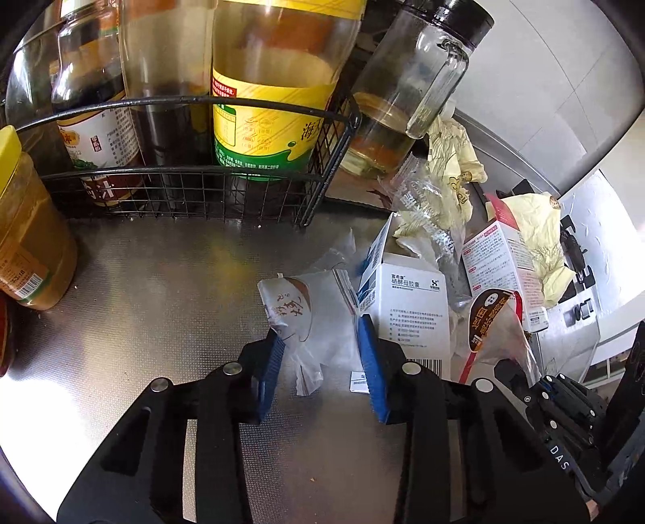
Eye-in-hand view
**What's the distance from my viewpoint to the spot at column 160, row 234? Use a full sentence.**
The spot at column 160, row 234 sits 14.3 centimetres from the camera.

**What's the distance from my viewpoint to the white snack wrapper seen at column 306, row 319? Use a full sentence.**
The white snack wrapper seen at column 306, row 319 sits 14.7 centimetres from the camera.

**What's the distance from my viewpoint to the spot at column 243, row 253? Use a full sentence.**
The spot at column 243, row 253 sits 15.9 centimetres from the camera.

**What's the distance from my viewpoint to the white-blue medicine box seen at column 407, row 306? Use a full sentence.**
The white-blue medicine box seen at column 407, row 306 sits 12.4 centimetres from the camera.

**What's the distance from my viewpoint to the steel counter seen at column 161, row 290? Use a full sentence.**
The steel counter seen at column 161, row 290 sits 12.9 centimetres from the camera.

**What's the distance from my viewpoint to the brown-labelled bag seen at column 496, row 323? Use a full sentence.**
The brown-labelled bag seen at column 496, row 323 sits 12.5 centimetres from the camera.

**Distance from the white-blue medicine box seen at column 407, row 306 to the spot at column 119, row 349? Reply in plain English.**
Straight-line distance, the spot at column 119, row 349 to the white-blue medicine box seen at column 407, row 306: 16.9 centimetres.

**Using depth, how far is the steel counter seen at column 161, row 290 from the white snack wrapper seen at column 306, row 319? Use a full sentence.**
In the real scene, the steel counter seen at column 161, row 290 and the white snack wrapper seen at column 306, row 319 are separated by 9.3 centimetres, point to point.

